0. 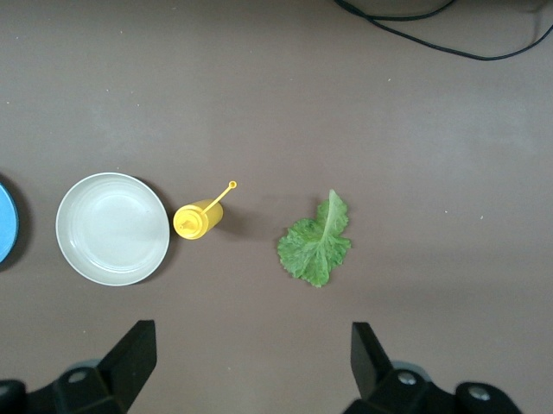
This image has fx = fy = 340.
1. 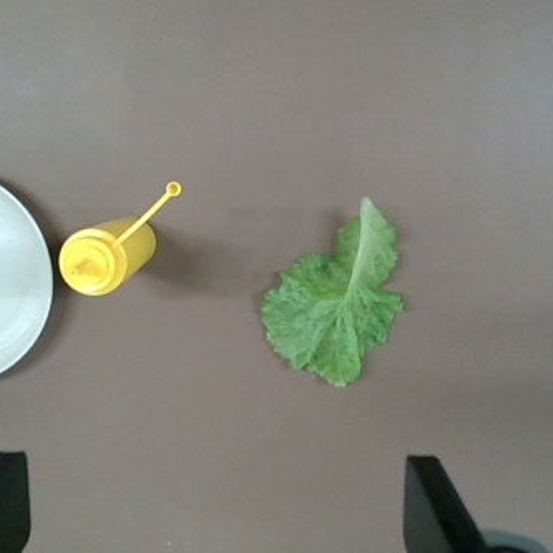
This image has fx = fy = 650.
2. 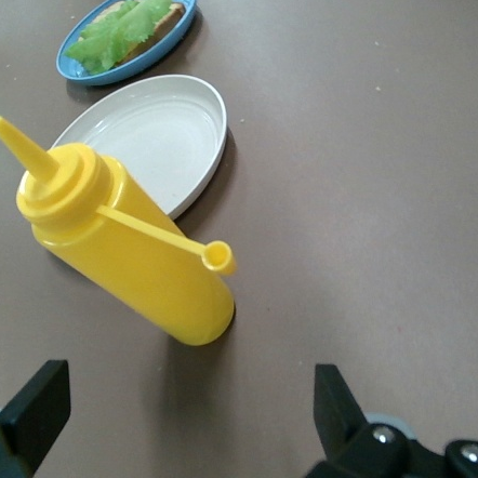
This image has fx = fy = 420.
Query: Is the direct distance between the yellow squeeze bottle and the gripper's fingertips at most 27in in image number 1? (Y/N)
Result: Y
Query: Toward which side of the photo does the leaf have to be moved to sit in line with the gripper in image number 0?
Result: left
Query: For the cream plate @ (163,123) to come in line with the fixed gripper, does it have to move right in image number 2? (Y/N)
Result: Y
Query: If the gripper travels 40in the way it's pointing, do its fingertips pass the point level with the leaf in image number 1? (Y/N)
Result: Y
